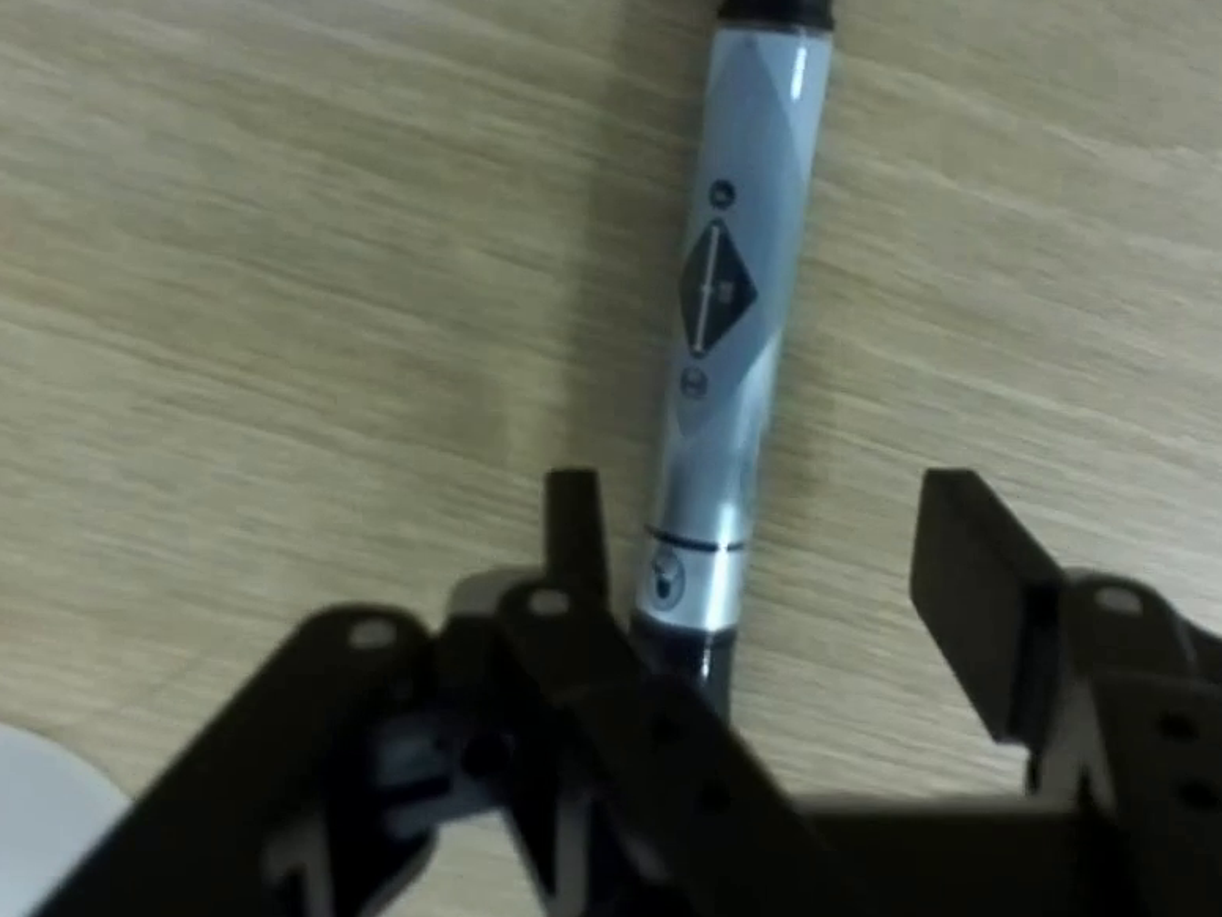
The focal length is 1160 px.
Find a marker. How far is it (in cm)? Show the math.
Location: (772, 37)
Edge pixels: (675, 309), (784, 325)
Size in pixels = sqrt((784 - 675)^2 + (325 - 309)^2) = 110 px
Real size ≈ 1.5 cm
Distance from the camera = focal length * real size / size in pixels = 1160 * 1.5 / 110 = 15.8 cm
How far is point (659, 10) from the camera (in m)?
0.160
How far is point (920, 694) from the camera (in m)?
0.195
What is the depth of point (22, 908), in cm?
14.4
